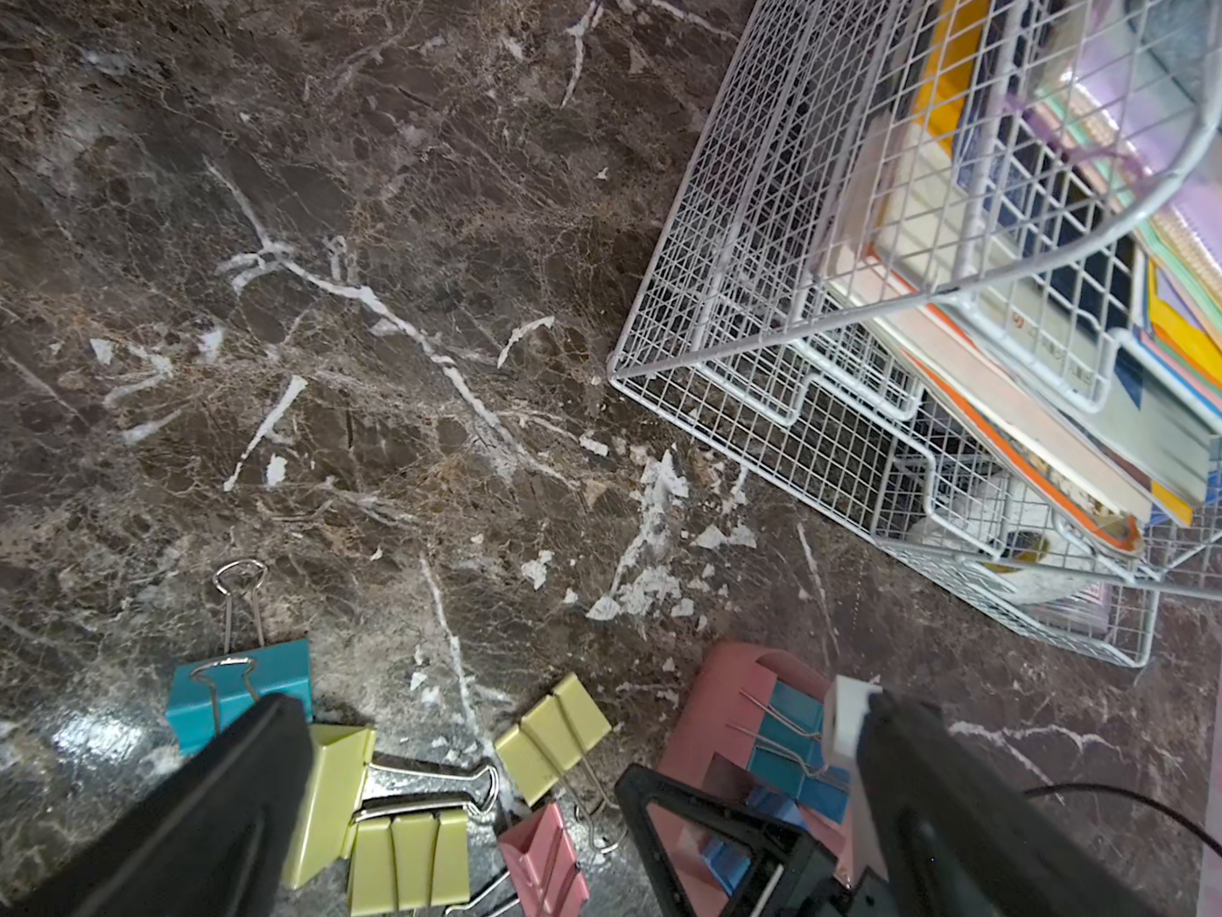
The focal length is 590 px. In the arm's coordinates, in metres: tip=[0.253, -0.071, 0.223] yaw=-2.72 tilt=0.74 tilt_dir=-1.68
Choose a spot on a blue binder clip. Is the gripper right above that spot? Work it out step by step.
Blue binder clip: pixel (214, 697)
Spot straight below the gripper: (404, 569)
Gap right in the image ≈ -0.072 m
Gap up in the image ≈ -0.036 m
Image right, in the arm's axes = (cos(yaw), sin(yaw)) = (cos(-2.72), sin(-2.72)) = (-0.912, -0.409)
Image up, in the arm's axes = (-sin(yaw), cos(yaw)) = (0.409, -0.912)
Move = gap right × image right + gap up × image up = -0.072 × (-0.912, -0.409) + (-0.036) × (0.409, -0.912) = (0.051, 0.062) m
Goal = tip + move = (0.253, -0.071) + (0.051, 0.062) = (0.304, -0.009) m
Distance to move = √(0.051² + 0.062²) = 0.080 m
Lined up (within 0.02 m)? 0.080 ≥ 0.02, so no
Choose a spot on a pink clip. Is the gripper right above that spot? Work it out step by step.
Pink clip: pixel (541, 858)
Spot straight below the gripper: (404, 569)
Gap right in the image ≈ 0.066 m
Gap up in the image ≈ -0.128 m
Image right, in the arm's axes = (cos(yaw), sin(yaw)) = (cos(-2.72), sin(-2.72)) = (-0.912, -0.409)
Image up, in the arm's axes = (-sin(yaw), cos(yaw)) = (0.409, -0.912)
Move = gap right × image right + gap up × image up = 0.066 × (-0.912, -0.409) + (-0.128) × (0.409, -0.912) = (-0.113, 0.090) m
Goal = tip + move = (0.253, -0.071) + (-0.113, 0.090) = (0.140, 0.019) m
Distance to move = √((-0.113)² + 0.090²) = 0.144 m
Lined up (within 0.02 m)? 0.144 ≥ 0.02, so no
